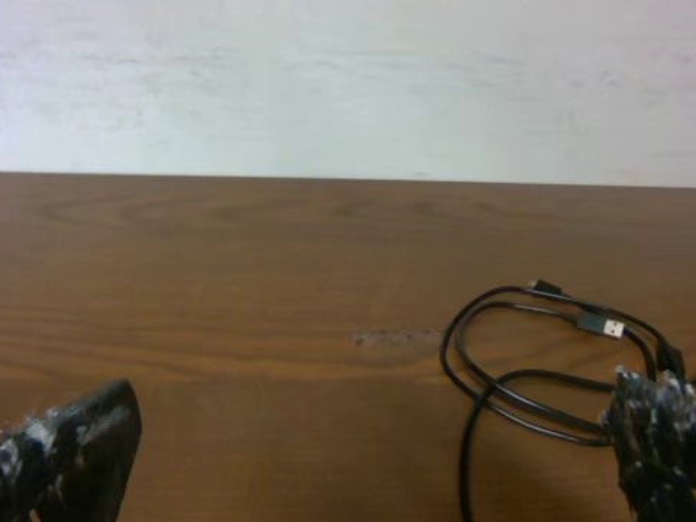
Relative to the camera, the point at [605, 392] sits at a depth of 31.7 centimeters.
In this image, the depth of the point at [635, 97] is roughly 55.4 centimeters.
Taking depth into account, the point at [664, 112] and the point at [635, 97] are 4.6 centimeters apart.
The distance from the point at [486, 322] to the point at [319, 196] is 27.5 centimeters.
